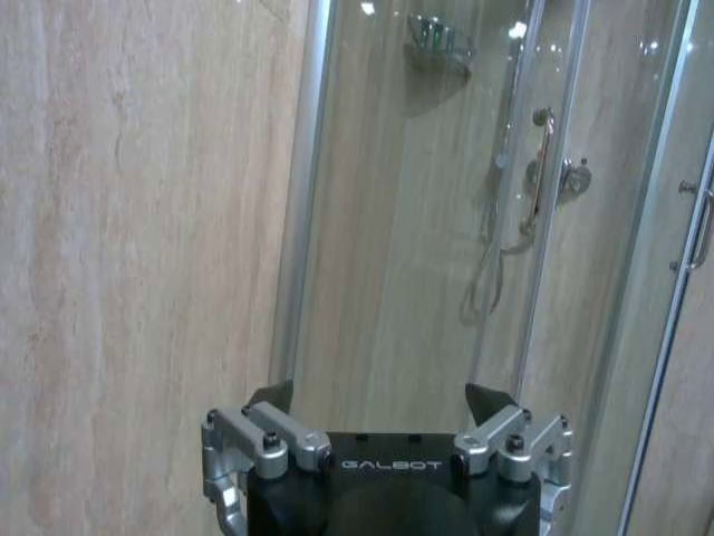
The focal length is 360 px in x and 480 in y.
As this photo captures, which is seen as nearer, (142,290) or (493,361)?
(142,290)

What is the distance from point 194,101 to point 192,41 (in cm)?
5.2

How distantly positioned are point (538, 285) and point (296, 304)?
1.447ft

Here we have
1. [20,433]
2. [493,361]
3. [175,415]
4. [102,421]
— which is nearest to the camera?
[20,433]

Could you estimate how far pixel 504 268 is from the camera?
2.063 ft

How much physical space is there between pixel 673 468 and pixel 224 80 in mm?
1570

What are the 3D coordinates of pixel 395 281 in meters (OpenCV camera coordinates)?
(0.064, 0.013, 0.712)

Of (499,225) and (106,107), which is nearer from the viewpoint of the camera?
(106,107)

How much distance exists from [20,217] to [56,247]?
0.035 meters

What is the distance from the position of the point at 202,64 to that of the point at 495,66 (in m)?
0.467

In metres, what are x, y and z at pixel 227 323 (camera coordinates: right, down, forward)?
(-0.221, 0.062, 0.594)

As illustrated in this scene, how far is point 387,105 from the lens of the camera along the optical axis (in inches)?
27.75

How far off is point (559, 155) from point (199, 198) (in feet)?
1.867

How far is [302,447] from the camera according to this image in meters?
0.132

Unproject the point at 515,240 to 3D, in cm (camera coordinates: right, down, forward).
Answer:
(26.2, -4.1, 62.2)

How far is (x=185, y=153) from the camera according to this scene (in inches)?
18.33

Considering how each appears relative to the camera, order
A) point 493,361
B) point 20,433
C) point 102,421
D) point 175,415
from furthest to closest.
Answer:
point 493,361 → point 175,415 → point 102,421 → point 20,433

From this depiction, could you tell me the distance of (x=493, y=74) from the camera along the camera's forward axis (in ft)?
2.041

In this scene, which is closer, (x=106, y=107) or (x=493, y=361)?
(x=106, y=107)

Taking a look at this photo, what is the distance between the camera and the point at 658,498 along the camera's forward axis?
122.1 cm

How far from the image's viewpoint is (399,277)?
70.9cm

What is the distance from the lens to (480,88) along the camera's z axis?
0.637 m

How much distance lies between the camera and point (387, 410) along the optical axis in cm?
72.9
